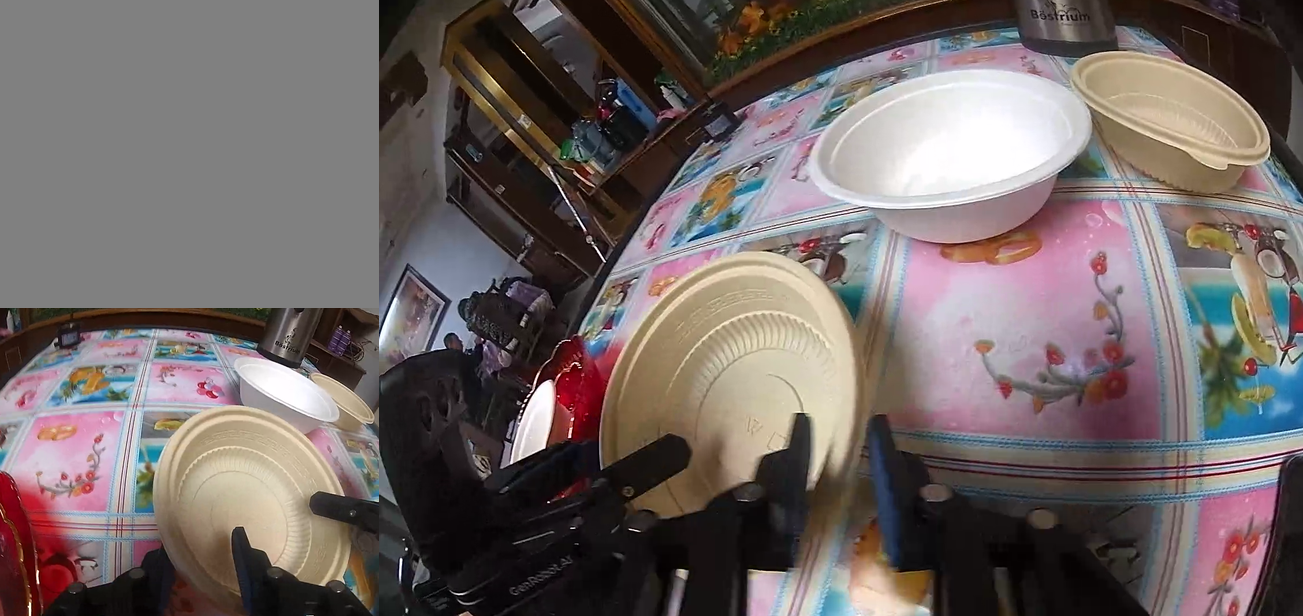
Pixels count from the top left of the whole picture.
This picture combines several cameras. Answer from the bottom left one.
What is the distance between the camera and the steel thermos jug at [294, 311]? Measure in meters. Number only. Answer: 0.340
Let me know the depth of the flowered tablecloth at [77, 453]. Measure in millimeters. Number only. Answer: 187
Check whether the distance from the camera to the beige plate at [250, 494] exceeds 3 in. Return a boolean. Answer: true
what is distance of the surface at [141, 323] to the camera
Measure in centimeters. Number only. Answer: 97.4
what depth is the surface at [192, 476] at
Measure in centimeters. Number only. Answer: 14.1
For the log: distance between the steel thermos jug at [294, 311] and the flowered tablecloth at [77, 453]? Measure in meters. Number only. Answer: 0.508
